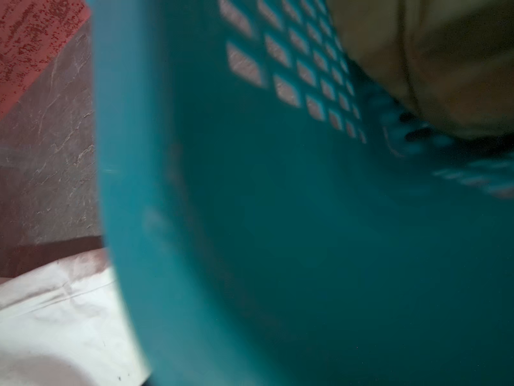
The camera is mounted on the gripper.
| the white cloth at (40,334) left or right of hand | left |
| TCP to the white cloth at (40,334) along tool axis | 7.8cm |
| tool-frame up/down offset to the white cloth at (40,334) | down 14.1cm |
